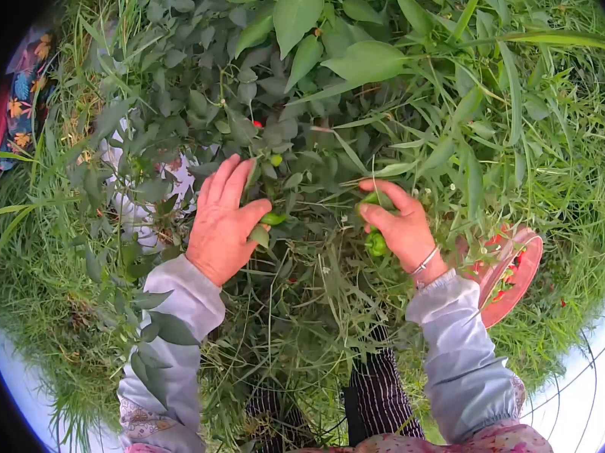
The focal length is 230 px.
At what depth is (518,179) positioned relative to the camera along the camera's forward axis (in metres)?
0.195

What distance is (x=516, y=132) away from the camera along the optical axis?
0.084 metres

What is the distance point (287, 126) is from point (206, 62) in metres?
0.138

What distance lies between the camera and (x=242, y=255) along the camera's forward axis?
25.6 centimetres

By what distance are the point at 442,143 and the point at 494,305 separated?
706 mm

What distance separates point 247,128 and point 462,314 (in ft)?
1.038

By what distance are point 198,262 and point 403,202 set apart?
0.831ft

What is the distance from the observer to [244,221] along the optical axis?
25.3 centimetres

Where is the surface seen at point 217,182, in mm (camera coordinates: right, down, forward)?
(-100, -50, 255)

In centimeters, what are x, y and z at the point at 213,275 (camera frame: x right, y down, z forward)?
(-9.9, 5.4, 23.9)

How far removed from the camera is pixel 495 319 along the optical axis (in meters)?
0.488

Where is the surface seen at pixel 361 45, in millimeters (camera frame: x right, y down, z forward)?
(34, -116, 111)

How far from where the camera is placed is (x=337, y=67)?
0.117 meters

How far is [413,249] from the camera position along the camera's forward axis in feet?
0.792

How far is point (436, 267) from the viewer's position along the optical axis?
0.233 meters

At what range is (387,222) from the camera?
0.259 metres
